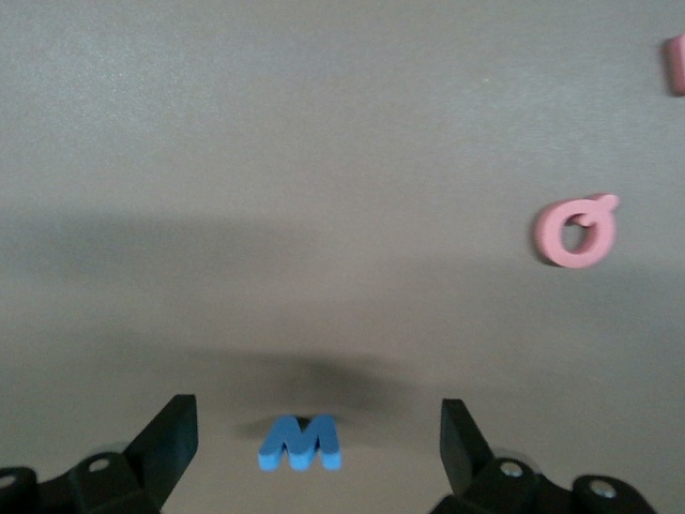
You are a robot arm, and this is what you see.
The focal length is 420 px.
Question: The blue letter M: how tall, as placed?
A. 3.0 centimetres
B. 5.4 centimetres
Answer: A

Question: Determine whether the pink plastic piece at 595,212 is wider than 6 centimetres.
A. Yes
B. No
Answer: B

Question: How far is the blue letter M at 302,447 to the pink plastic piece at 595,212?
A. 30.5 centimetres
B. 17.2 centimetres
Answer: B

